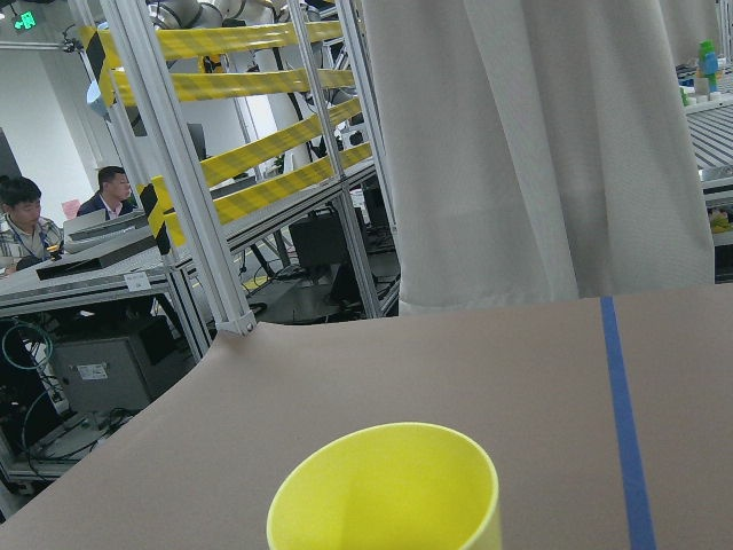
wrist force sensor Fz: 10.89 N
Q: The bright yellow plastic cup located at (384, 487) — depth? [centimetres] Just the number.
A: 21.4
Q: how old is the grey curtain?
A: I can't tell the curtain's age from a photo.
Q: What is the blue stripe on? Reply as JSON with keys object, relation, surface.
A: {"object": "blue stripe", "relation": "on", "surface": "brown tabletop"}
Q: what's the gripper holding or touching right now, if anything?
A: No gripper visible, can't tell
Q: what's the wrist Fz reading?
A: The wrist Fz reading is 10.89 N.
